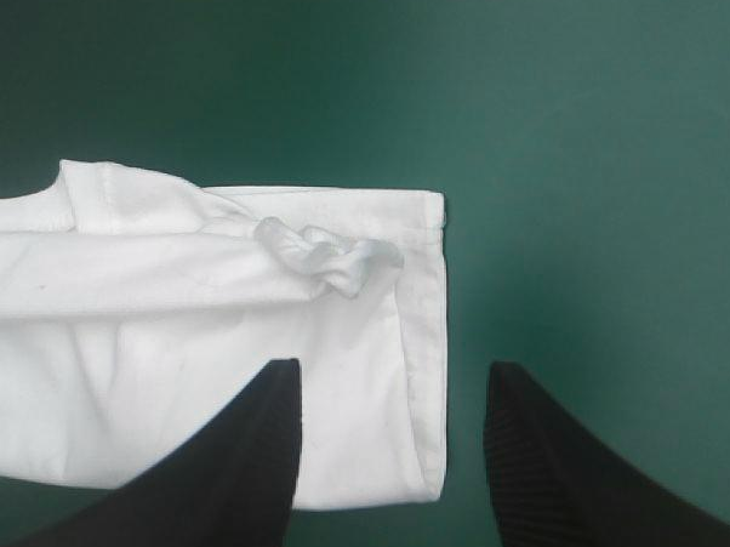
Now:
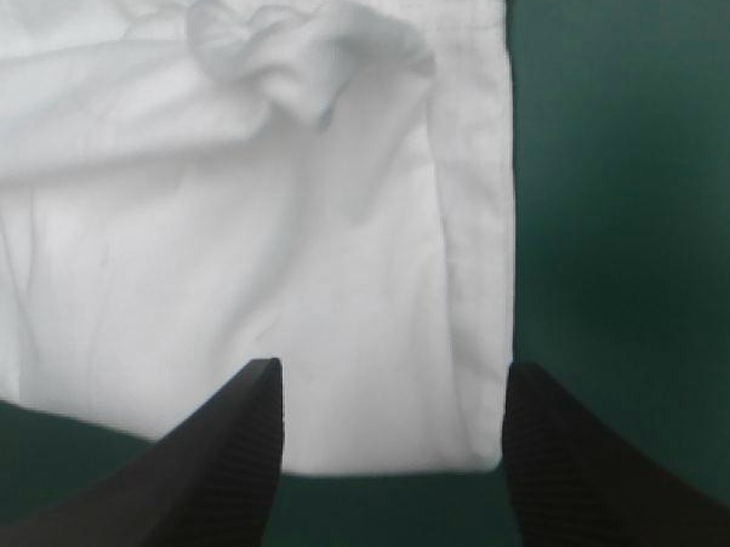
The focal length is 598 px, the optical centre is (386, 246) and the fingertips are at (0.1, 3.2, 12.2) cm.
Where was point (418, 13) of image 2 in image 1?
[392, 231]
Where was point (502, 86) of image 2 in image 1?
[440, 275]
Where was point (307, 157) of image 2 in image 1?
[321, 308]
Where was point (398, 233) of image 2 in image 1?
[374, 357]
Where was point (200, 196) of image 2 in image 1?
[253, 329]
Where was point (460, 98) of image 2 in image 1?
[415, 279]
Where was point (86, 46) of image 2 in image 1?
[176, 234]
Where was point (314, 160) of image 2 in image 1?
[322, 310]
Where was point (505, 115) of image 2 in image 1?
[442, 290]
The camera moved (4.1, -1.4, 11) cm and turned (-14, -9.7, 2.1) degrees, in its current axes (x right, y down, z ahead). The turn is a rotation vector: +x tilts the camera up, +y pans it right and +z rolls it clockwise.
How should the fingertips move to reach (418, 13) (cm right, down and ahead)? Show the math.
Same point in image 1: (392, 231)
Lens distortion: small
Without the rotation = (392, 231) rotated by (14, 9.7, -2.1) degrees = (494, 77)
Parallax in x = 494 - 418 = 76 px
Pixels from centre = 494 - 386 = 108 px
Depth = (focal length * move right - pixels from centre * move ahead) / parallax = (598 * 4.1 - 108 * 11) / 76 = (2451.8 - 1188) / 76 = 1263.8 / 76 = 16.6 cm
Right of the camera = (x - centre x) * depth / focal length = (418 - 386) * 16.6 / 598 = 0.9 cm
Down from the camera = (y - centre y) * depth / focal length = (13 - 246) * 16.6 / 598 = -6.5 cm
Offset = (right, down, depth) - fingertips = (0.9, -6.5, 16.6) - (0.1, 3.2, 12.2) = (0.8, -9.7, 4.4) cm
Between the fingers? no
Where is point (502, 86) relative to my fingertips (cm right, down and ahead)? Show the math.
Same point in image 1: (440, 275)
Lens distortion: small
Without the rotation = (440, 275) rotated by (14, 9.7, -2.1) degrees = (546, 122)
Parallax in x = 546 - 502 = 44 px
Pixels from centre = 546 - 386 = 160 px
Depth = (focal length * move right - pixels from centre * move ahead) / parallax = (598 * 4.1 - 160 * 11) / 44 = (2451.8 - 1760) / 44 = 691.8 / 44 = 15.7 cm
Right of the camera = (x - centre x) * depth / focal length = (502 - 386) * 15.7 / 598 = 3.0 cm
Down from the camera = (y - centre y) * depth / focal length = (86 - 246) * 15.7 / 598 = -4.2 cm
Offset = (right, down, depth) - fingertips = (3.0, -4.2, 15.7) - (0.1, 3.2, 12.2) = (2.9, -7.4, 3.5) cm
Between the fingers? no
